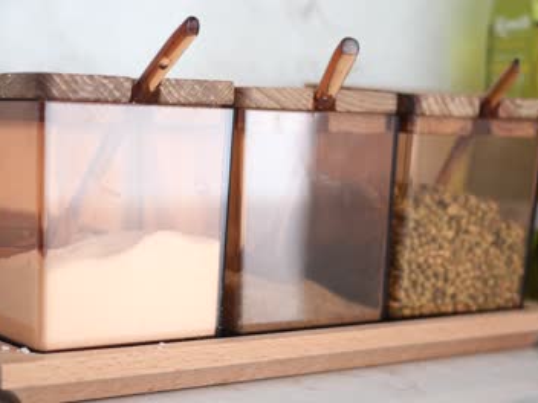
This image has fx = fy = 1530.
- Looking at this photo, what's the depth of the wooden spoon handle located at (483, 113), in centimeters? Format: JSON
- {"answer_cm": 77.3}
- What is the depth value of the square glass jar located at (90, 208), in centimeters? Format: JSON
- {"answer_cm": 63.9}
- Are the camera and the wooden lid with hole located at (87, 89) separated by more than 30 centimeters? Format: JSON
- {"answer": true}
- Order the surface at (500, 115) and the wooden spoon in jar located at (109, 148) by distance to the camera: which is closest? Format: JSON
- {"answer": "wooden spoon in jar located at (109, 148)"}
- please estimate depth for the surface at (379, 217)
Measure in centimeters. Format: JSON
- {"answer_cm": 73.7}
